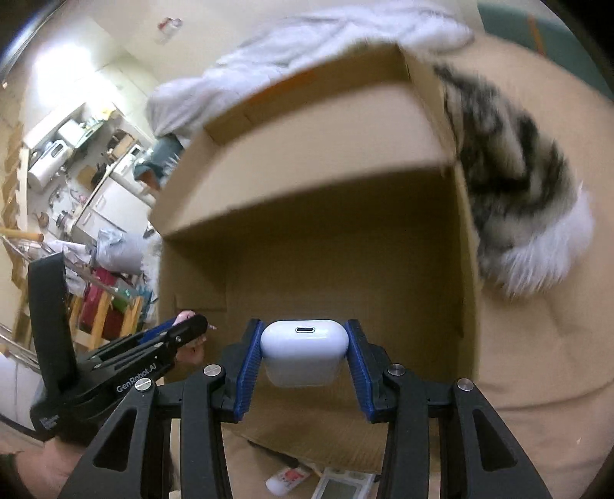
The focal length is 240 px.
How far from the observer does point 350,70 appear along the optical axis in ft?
0.628

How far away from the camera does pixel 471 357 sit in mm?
92

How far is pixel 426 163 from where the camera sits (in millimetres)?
108

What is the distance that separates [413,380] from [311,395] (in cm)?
18.3

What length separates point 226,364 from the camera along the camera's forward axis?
0.082 metres

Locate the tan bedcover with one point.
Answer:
[545,346]

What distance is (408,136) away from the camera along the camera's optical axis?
0.411 ft

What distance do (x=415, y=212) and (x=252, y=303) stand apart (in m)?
0.212

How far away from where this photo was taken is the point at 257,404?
211mm

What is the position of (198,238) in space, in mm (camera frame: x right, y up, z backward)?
(-117, 30, -240)

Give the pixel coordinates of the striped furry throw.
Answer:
(518, 200)

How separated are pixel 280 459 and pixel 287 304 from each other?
18.4 cm

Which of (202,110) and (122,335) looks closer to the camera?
(202,110)

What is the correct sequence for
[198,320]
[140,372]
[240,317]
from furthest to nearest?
1. [240,317]
2. [198,320]
3. [140,372]

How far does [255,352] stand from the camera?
0.096m

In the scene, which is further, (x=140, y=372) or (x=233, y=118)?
(x=233, y=118)

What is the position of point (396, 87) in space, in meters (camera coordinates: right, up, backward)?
(0.089, 0.176, -0.170)

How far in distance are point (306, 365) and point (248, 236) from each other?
0.568ft

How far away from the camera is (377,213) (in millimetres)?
180
